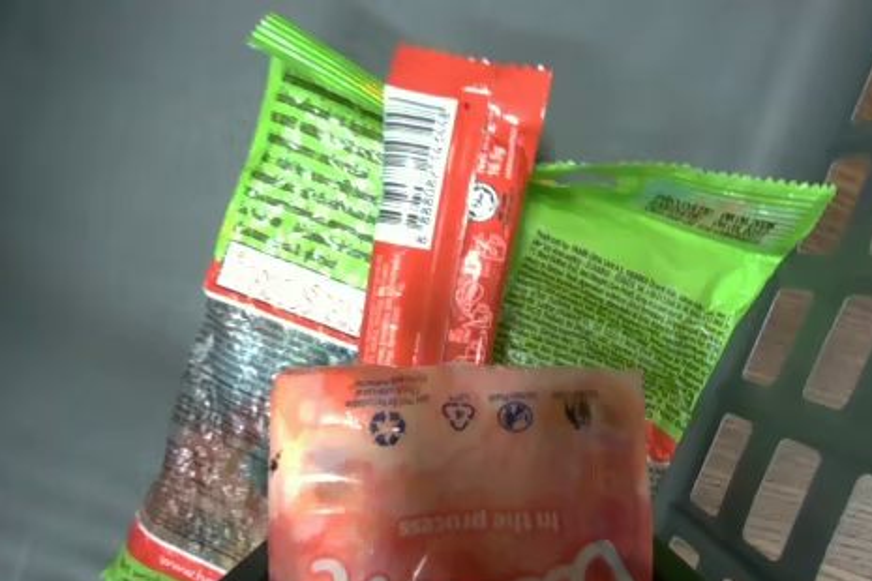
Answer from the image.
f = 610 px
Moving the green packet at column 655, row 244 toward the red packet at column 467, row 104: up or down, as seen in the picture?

up

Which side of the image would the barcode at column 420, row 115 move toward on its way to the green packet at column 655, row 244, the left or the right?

right

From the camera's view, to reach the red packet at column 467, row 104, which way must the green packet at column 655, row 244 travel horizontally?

left

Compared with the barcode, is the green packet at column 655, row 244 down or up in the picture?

down

